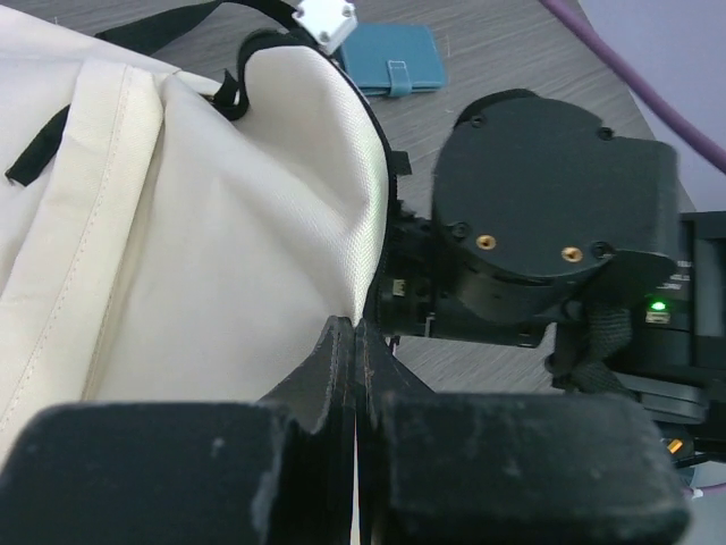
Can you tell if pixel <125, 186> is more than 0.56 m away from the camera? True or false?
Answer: False.
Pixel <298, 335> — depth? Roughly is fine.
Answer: 16 cm from the camera.
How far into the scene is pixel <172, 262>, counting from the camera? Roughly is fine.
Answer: It's about 20 cm away.
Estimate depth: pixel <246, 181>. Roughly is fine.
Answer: Looks like 18 cm.
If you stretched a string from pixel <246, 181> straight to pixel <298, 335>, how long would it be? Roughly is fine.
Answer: Straight line: 7 cm.
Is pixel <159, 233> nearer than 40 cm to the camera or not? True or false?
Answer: True.
